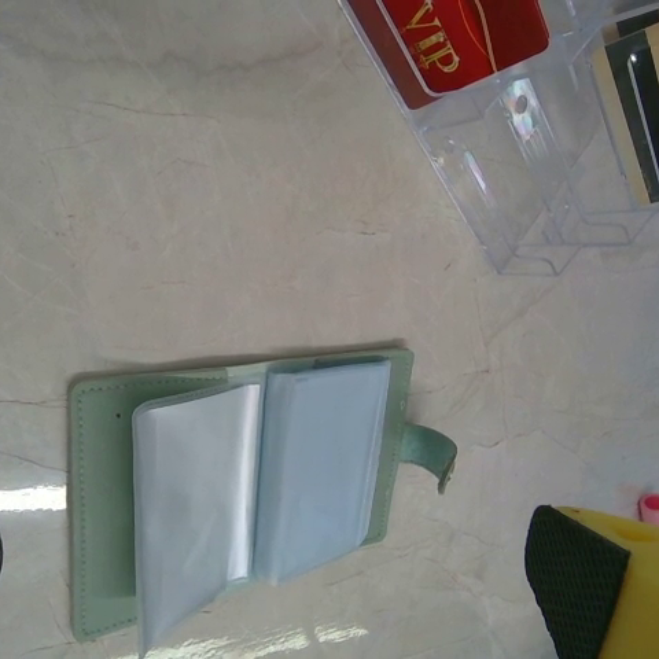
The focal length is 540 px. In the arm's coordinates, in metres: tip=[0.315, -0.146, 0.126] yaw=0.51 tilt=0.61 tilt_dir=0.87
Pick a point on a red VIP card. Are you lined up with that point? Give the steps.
Red VIP card: at (461, 33)
Where the gripper would land if lowered vertically: (83, 370)
Gap right in the image ~ 0.135 m
Gap up in the image ~ 0.112 m
Image right, in the arm's axes = (cos(yaw), sin(yaw)) = (cos(0.51), sin(0.51)) = (0.873, 0.488)
Image up, in the arm's axes = (-sin(yaw), cos(yaw)) = (-0.488, 0.873)
Move = gap right * image right + gap up * image up = 0.135 * (0.873, 0.488) + 0.112 * (-0.488, 0.873) = (0.063, 0.164) m
Goal = tip + move = (0.315, -0.146) + (0.063, 0.164) = (0.378, 0.018) m
Distance to move = sqrt(0.063**2 + 0.164**2) = 0.176 m
Lined up (within 0.02 m)? 0.176 >= 0.02, so no
